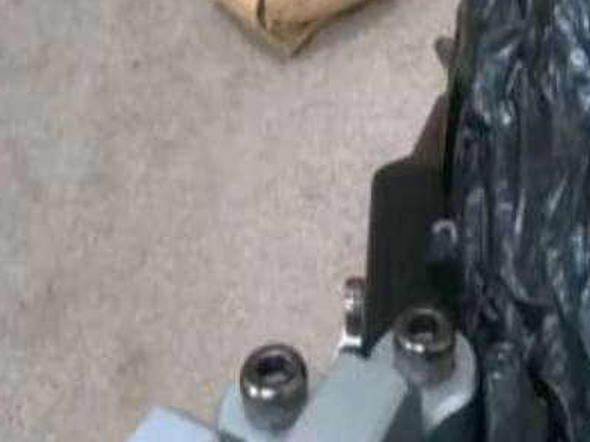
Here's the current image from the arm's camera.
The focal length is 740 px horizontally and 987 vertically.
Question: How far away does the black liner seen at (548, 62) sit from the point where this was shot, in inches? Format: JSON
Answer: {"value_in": 4.1}

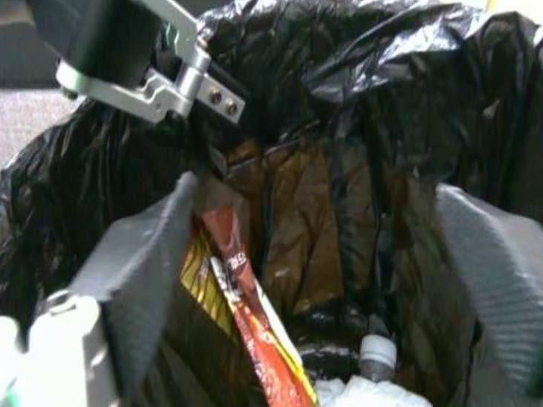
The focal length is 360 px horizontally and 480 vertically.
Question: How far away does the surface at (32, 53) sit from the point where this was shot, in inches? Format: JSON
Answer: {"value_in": 20.9}

